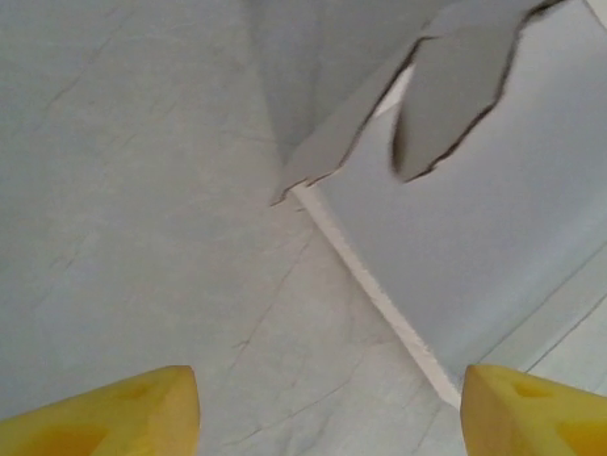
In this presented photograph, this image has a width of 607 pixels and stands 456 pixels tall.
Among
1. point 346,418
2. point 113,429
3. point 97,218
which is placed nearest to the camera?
point 113,429

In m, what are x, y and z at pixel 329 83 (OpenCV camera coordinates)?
(0.012, -0.067, 0.236)

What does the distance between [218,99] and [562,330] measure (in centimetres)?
21.1

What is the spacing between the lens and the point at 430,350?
249 mm

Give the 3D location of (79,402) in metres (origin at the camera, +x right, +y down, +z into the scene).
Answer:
(-0.033, 0.026, 0.079)

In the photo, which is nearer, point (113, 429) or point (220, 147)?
point (113, 429)

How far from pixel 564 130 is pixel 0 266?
273 millimetres

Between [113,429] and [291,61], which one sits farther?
[291,61]

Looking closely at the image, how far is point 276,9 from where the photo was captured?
0.752ft

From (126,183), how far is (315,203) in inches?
3.18

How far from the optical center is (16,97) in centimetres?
20.7

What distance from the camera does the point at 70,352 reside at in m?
0.215

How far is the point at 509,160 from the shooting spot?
25.9cm

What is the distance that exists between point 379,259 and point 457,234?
43 mm

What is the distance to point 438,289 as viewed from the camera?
0.252 meters

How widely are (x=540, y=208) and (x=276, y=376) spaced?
0.158 m

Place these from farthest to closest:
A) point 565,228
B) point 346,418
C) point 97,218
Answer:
point 565,228
point 346,418
point 97,218

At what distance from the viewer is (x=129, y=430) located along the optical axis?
0.230 ft

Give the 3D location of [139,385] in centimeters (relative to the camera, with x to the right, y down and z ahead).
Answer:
(-2.6, 2.5, 8.5)

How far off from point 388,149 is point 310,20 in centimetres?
7.0

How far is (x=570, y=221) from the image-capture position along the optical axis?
10.56 inches

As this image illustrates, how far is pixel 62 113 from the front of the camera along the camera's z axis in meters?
0.211

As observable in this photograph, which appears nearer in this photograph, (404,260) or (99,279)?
(99,279)
